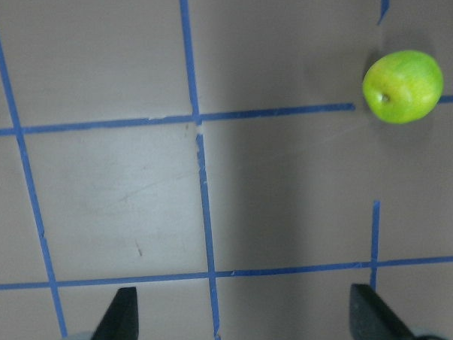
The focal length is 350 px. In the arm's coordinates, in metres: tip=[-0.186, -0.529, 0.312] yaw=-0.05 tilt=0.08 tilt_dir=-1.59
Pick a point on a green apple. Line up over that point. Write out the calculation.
Green apple: pixel (403, 83)
Going straight down, the gripper lands at: (224, 164)
Gap right in the image ≈ 0.194 m
Gap up in the image ≈ 0.100 m
Image right, in the arm's axes = (cos(yaw), sin(yaw)) = (cos(-0.05), sin(-0.05)) = (0.999, -0.050)
Image up, in the arm's axes = (-sin(yaw), cos(yaw)) = (0.050, 0.999)
Move = gap right * image right + gap up * image up = 0.194 * (0.999, -0.050) + 0.100 * (0.050, 0.999) = (0.199, 0.090) m
Goal = tip + move = (-0.186, -0.529) + (0.199, 0.090) = (0.013, -0.439) m
Distance to move = sqrt(0.199^2 + 0.090^2) = 0.218 m
Lined up before the move (within 0.02 m)? 0.218 >= 0.02, so no
